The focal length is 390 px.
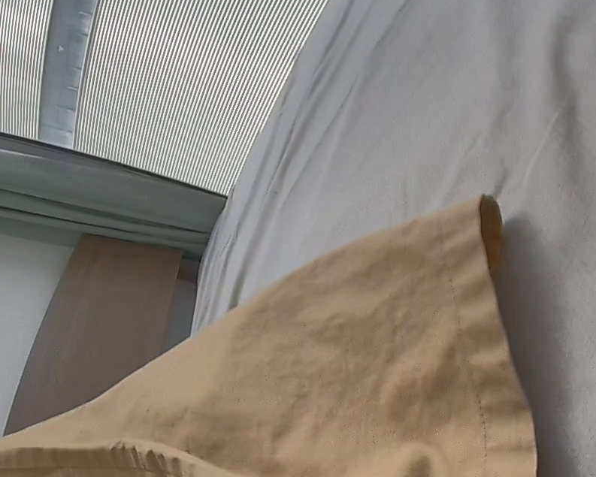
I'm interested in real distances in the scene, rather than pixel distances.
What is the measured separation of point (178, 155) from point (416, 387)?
1391 millimetres

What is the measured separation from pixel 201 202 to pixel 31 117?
2.290ft

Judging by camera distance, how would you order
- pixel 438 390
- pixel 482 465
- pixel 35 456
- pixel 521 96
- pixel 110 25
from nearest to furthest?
1. pixel 482 465
2. pixel 438 390
3. pixel 521 96
4. pixel 35 456
5. pixel 110 25

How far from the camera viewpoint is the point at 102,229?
1.398m

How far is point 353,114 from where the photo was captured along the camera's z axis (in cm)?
41.0

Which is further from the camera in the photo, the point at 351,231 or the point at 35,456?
the point at 351,231

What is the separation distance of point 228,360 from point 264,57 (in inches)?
45.74

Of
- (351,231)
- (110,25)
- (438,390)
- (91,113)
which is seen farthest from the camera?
(91,113)

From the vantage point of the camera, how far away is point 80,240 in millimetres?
1400

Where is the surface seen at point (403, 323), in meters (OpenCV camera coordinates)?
(0.045, 0.035, 0.159)

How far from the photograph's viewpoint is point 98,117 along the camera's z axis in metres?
1.304

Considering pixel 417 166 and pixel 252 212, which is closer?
pixel 417 166

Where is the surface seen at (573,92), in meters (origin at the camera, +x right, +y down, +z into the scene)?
(0.115, -0.071, 0.145)

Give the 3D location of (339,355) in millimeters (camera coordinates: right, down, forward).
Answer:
(19, 55, 180)

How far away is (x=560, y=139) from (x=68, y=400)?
3.992 ft

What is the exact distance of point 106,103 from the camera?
1275 mm

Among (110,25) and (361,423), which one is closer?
(361,423)

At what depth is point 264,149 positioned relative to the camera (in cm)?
94.8

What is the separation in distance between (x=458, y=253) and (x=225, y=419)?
150 mm

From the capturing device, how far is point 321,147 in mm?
482

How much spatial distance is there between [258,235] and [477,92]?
478mm

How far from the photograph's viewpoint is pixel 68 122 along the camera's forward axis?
1.308m

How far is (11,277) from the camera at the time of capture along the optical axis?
1265 millimetres
